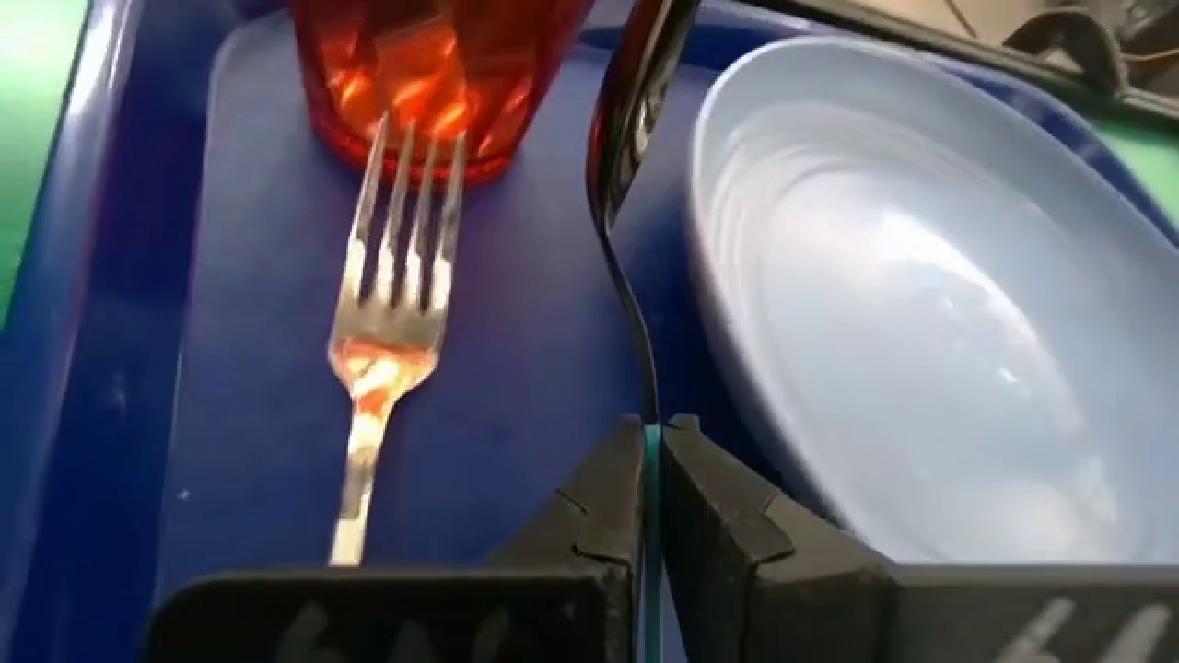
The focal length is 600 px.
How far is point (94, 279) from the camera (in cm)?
12.1
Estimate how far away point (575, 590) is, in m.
0.034
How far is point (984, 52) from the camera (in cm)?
35.3
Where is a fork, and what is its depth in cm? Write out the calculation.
Location: (391, 319)
Endpoints: (332, 334), (437, 354)
Apparent span = √((437 - 332)² + (354 - 334)²) = 107 px
True span ≈ 2.4 cm
Depth = focal length × true span / apparent span = 600 × 2.4 / 107 = 13.5 cm
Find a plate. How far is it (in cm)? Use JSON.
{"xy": [934, 275], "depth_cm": 23.4}
